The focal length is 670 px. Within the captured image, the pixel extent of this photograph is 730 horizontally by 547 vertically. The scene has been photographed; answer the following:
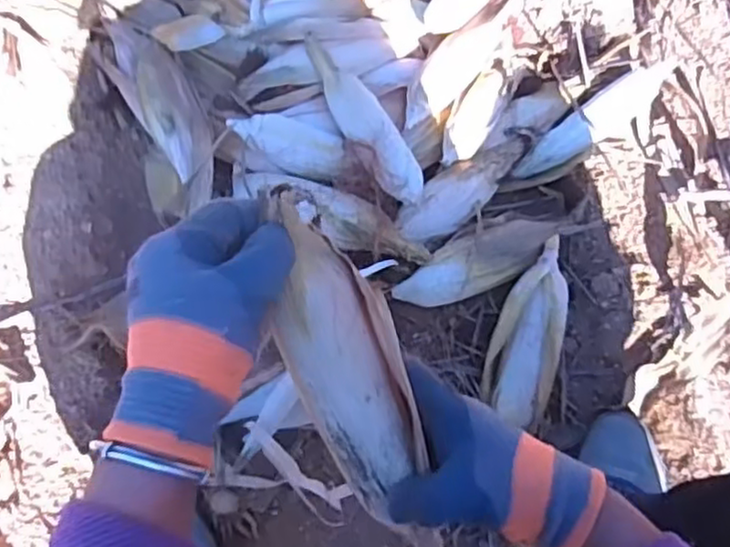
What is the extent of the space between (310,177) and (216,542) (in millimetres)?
414

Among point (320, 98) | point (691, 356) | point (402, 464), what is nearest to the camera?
point (402, 464)

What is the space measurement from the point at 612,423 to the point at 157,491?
1.959 feet

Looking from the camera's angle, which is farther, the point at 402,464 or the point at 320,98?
the point at 320,98

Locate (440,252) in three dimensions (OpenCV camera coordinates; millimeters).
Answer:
(87, -28, 795)

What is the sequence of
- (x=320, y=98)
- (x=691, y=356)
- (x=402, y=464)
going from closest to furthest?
1. (x=402, y=464)
2. (x=691, y=356)
3. (x=320, y=98)

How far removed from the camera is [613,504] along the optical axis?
0.409m

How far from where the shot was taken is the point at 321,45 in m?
0.808

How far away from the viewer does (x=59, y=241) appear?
0.747m

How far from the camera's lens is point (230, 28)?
827 millimetres

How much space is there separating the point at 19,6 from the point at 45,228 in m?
0.313

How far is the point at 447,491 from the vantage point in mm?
416

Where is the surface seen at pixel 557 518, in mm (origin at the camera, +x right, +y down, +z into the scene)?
(110, 138, 408)

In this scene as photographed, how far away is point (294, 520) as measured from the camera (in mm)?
755

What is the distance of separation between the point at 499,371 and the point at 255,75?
455 millimetres

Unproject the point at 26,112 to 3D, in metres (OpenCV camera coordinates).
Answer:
(-0.422, -0.203, 0.814)

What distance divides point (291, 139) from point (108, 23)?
0.967 feet

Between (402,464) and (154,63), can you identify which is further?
(154,63)

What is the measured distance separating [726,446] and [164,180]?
697 mm

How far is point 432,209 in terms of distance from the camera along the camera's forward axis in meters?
0.804

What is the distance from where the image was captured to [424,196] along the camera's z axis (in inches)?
31.57

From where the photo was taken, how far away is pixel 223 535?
0.742 m
